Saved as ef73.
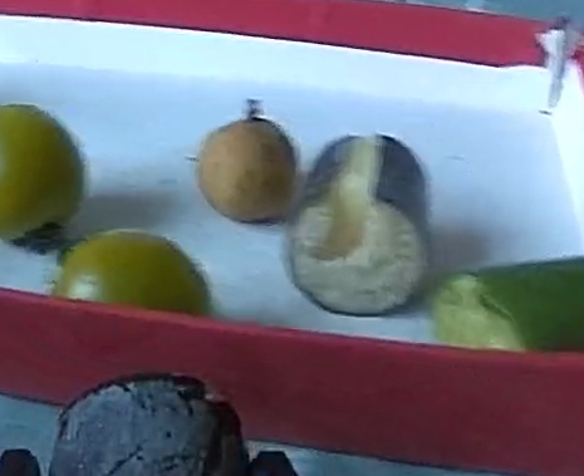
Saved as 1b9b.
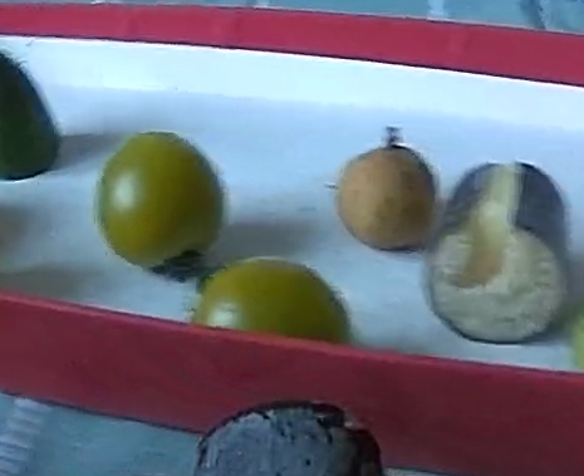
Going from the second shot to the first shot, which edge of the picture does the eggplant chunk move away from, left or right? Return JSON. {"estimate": "right"}
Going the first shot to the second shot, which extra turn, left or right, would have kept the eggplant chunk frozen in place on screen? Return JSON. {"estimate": "right"}
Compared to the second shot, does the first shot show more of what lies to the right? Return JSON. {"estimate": "yes"}
